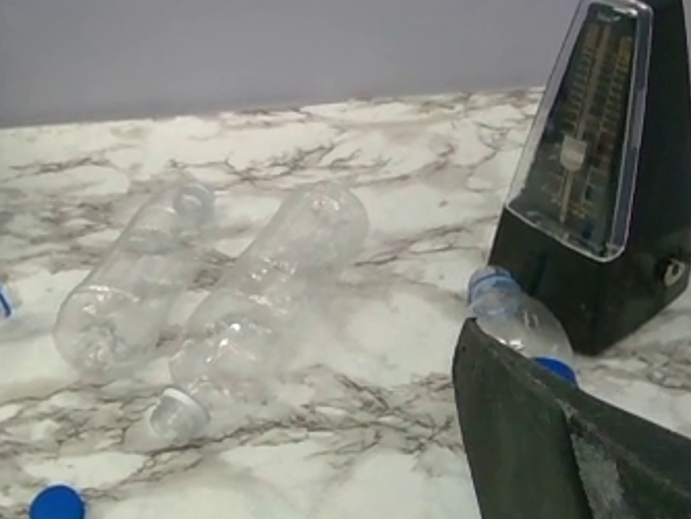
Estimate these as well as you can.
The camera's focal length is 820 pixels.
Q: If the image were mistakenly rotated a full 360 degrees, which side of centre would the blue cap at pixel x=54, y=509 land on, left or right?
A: left
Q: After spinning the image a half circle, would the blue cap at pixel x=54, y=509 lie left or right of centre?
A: right
